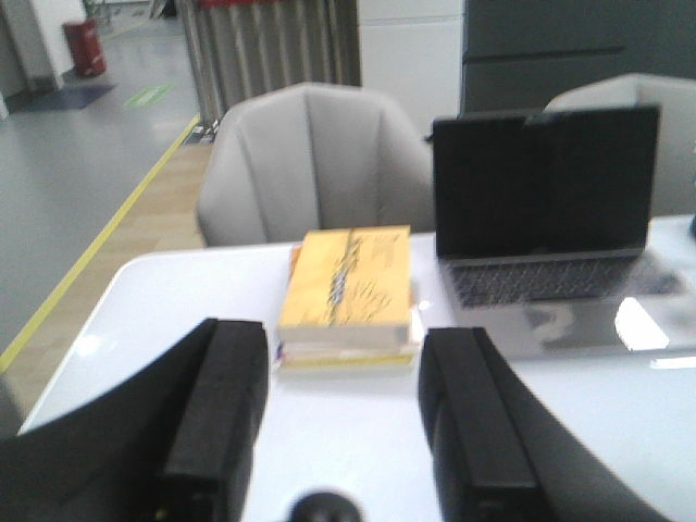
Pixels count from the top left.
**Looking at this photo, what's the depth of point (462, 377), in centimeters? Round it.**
9

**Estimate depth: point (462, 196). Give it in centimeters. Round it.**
74

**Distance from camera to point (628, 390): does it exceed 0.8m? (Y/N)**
N

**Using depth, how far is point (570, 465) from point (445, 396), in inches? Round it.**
1

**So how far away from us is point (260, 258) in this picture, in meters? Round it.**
0.82

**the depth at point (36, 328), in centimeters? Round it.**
203

